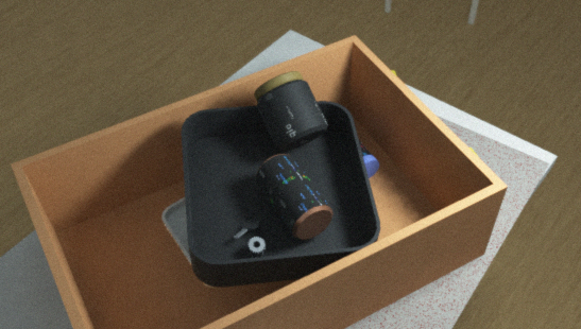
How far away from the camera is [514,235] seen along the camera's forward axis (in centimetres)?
222.5

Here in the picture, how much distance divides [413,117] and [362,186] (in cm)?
16.0

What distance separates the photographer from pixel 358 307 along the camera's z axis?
95.5cm

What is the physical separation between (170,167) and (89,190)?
0.454 feet

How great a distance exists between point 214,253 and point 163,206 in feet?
0.733

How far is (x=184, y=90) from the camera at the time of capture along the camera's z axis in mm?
2755

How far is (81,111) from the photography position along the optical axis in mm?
2687

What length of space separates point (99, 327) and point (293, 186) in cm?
36.1

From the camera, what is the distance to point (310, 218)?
92.4 centimetres

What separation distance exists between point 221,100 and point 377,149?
0.307m

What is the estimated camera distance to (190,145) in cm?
107.0

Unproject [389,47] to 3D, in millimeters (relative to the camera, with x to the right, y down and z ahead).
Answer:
(429, -510, 2906)

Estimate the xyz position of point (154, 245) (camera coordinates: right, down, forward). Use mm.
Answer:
(-222, 132, 1088)

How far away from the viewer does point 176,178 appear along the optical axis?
1.169 metres

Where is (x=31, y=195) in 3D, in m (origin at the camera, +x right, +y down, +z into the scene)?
(-0.366, 0.044, 0.949)

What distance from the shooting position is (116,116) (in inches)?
104.93

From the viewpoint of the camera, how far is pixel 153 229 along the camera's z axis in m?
1.110
